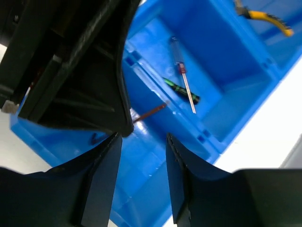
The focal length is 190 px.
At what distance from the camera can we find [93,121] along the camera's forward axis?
0.486 feet

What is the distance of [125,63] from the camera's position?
226 mm

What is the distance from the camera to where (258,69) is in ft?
0.916

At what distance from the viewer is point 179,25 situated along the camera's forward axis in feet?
1.101

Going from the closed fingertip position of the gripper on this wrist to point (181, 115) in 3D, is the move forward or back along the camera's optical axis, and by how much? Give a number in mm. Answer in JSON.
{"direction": "forward", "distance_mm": 88}

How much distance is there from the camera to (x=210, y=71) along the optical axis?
1.198ft

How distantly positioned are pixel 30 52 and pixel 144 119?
25.5 centimetres

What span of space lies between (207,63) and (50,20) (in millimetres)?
320

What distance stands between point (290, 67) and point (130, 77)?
0.806 ft

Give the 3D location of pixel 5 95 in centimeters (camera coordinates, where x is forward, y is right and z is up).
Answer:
(9.5, -7.5, 1.1)

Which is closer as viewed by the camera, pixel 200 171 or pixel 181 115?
pixel 200 171

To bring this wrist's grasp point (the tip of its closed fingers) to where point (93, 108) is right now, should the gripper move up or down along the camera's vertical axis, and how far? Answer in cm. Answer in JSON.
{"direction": "up", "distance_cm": 2.3}

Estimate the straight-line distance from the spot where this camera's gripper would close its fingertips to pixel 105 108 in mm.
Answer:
37

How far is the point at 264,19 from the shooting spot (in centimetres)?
33.1

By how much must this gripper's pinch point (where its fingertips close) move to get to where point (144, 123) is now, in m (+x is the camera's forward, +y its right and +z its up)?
(0.186, -0.005, 0.004)

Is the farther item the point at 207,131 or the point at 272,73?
the point at 272,73

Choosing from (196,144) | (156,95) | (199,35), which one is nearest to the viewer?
(156,95)

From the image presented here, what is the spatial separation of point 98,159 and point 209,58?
31.2cm

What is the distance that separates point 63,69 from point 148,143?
0.252 m

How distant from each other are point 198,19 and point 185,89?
118mm

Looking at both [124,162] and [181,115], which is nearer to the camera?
[181,115]

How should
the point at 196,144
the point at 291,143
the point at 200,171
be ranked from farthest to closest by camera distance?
the point at 291,143 → the point at 196,144 → the point at 200,171

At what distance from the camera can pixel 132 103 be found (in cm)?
32.9

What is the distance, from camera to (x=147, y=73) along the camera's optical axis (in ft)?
0.749

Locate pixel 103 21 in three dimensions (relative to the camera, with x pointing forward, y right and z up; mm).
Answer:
(87, -23, 45)

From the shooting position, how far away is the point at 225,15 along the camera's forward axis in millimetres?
259

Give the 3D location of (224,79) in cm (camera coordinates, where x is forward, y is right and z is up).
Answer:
(35.4, 14.1, 7.1)
